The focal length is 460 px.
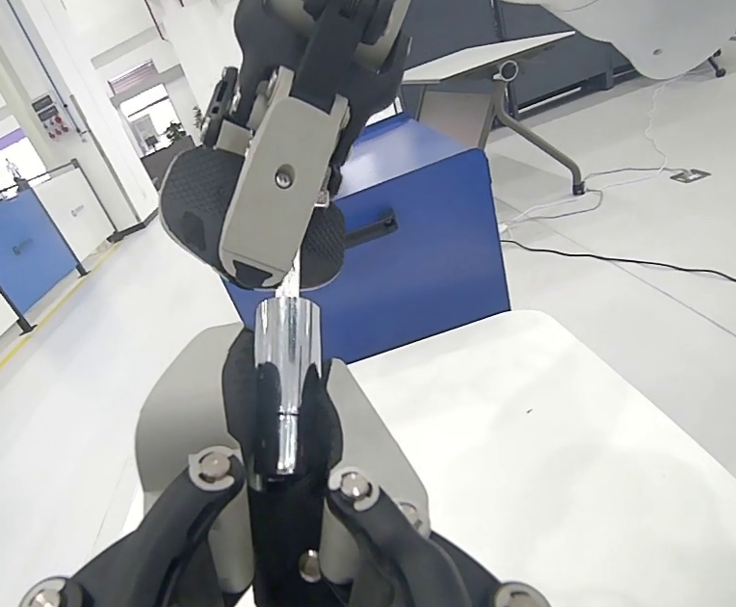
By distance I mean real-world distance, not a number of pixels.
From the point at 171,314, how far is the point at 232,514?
3.041m

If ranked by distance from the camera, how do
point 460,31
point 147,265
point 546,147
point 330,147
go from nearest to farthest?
1. point 330,147
2. point 546,147
3. point 460,31
4. point 147,265

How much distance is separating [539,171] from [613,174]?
0.447 meters

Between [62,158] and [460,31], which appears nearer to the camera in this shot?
[460,31]

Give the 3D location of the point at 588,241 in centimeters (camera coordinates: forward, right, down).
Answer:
(212.8, 90.9, -25.1)

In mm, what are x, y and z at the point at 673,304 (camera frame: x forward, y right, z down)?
(1601, 956, 9)

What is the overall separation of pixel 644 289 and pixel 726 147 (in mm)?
1343

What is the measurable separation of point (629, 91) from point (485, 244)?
158.15 inches

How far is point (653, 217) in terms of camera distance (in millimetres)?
2145

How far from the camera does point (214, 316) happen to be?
2.616 meters

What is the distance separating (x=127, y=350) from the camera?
258.6 centimetres

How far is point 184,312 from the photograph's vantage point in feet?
9.263

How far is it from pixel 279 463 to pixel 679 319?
1715 millimetres

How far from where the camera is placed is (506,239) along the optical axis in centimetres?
237.5

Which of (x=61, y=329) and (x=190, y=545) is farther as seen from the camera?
(x=61, y=329)

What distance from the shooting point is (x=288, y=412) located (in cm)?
11.2

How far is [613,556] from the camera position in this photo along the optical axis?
347 millimetres

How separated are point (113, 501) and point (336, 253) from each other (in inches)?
66.96

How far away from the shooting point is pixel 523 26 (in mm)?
3783

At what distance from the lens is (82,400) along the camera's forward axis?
219.3 cm

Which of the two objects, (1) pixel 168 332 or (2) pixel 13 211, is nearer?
(1) pixel 168 332

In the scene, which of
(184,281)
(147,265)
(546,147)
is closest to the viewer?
(546,147)

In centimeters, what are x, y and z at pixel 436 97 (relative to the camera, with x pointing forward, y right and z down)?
(284.6, 37.5, -114.9)
